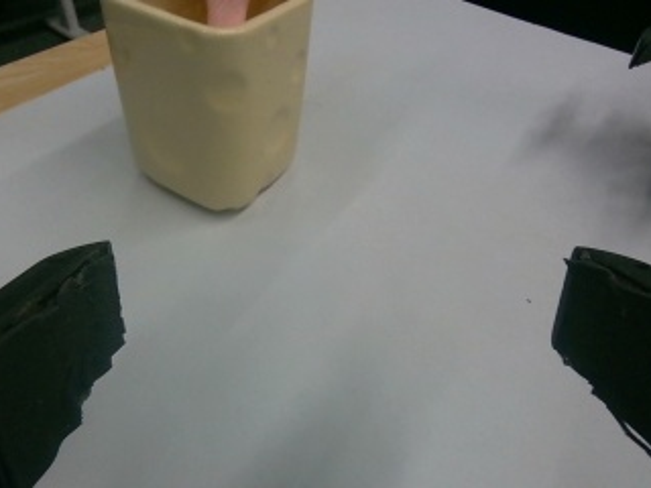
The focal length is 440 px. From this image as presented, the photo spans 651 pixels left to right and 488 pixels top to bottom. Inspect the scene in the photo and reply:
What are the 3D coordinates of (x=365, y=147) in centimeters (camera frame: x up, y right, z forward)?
(7.1, 2.9, 32.7)

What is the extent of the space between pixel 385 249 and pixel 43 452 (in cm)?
21.8

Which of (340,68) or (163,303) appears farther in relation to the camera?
(340,68)

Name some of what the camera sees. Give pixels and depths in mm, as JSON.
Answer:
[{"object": "cup", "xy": [210, 96], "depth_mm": 198}]

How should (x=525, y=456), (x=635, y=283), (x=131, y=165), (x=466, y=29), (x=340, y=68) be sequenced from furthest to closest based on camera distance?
(x=466, y=29) > (x=340, y=68) > (x=131, y=165) > (x=525, y=456) > (x=635, y=283)

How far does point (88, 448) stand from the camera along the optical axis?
169mm

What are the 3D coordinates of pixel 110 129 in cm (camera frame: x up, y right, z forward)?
(8.1, -15.1, 30.0)

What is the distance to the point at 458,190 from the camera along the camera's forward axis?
31.1cm

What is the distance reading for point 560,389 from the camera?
22.1 cm

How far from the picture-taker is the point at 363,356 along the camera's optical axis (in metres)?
0.216

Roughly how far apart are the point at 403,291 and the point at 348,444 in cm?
8.9

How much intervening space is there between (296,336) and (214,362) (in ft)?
0.135

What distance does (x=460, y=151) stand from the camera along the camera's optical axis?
0.341 metres

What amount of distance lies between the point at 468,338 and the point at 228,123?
0.162 meters

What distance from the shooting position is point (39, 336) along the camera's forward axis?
62 mm

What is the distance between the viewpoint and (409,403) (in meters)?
0.204

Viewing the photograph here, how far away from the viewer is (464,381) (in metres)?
0.216

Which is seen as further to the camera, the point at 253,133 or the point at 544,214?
the point at 544,214
